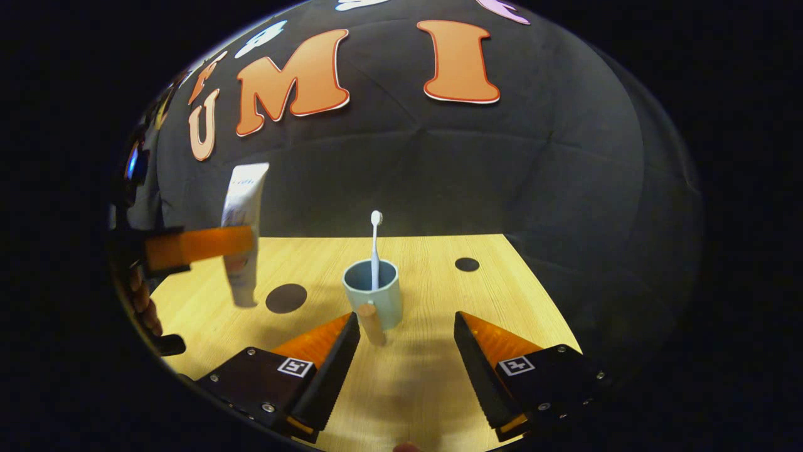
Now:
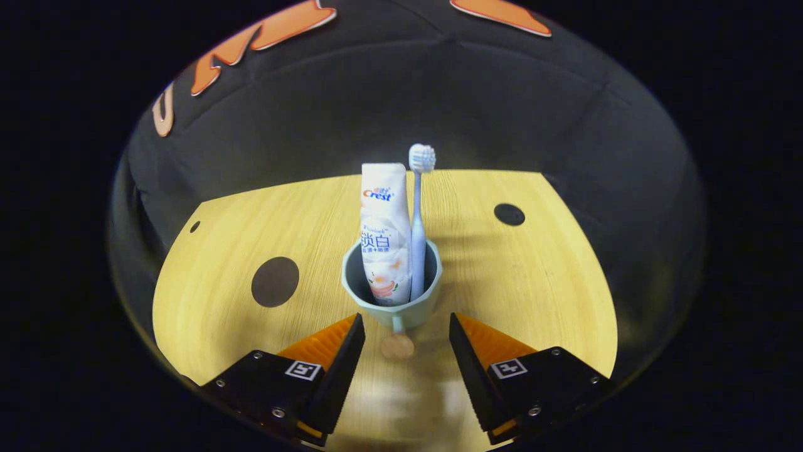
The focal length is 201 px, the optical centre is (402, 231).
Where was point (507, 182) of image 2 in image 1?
[470, 242]
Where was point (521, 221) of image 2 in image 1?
[475, 268]
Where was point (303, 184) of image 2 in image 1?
[315, 240]
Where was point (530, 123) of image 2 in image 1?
[483, 194]
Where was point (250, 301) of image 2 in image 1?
[262, 309]
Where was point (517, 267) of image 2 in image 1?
[467, 297]
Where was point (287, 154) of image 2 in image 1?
[307, 213]
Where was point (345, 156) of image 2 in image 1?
[348, 223]
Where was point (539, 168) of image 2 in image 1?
[499, 229]
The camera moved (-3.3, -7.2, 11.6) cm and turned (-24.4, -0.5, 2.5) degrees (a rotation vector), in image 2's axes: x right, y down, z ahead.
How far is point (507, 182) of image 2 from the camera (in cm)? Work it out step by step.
Match in image 1: (470, 242)
Lens distortion: too large to triangulate
Depth: about 35.9 cm
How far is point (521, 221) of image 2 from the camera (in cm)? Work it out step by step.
Match in image 1: (475, 268)
Lens distortion: too large to triangulate
Depth: about 28.8 cm
